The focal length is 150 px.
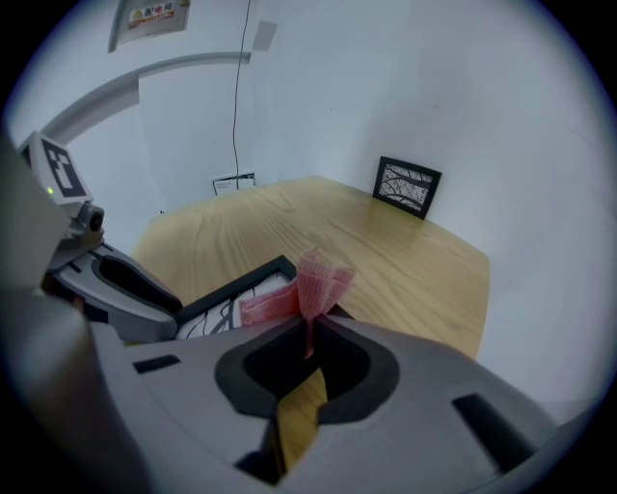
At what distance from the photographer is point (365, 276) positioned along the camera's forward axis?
0.164 metres

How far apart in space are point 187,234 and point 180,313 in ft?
0.594

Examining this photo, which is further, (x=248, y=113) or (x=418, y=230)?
(x=248, y=113)

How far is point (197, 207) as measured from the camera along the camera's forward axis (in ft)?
1.073

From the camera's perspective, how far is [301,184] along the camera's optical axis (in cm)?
43.7

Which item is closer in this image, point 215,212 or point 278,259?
point 278,259

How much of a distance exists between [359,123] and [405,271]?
392mm

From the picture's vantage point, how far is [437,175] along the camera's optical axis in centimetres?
21.6

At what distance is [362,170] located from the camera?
37.4 cm

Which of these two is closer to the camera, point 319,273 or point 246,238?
point 319,273

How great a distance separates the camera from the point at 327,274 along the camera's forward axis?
0.335ft

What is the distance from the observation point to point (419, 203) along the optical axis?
0.268m

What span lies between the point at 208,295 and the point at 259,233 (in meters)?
0.126

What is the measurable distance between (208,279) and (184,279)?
1.53 inches

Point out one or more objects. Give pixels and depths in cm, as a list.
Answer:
- pink cloth (310, 281): 10.2 cm

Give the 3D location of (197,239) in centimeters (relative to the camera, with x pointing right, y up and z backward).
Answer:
(-19.6, 0.7, -21.8)

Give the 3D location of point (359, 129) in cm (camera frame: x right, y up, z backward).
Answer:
(13.8, 31.1, -32.6)

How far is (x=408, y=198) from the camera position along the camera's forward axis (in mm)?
288
